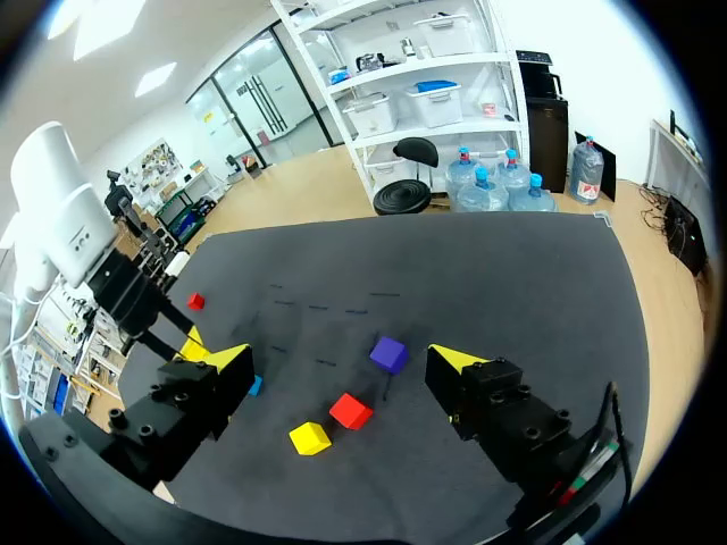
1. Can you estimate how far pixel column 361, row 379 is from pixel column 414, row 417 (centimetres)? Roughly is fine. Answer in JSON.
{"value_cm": 8}
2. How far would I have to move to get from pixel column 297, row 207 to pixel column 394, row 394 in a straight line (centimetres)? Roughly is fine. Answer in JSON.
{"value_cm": 240}
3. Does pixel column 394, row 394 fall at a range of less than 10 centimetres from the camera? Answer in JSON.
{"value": false}
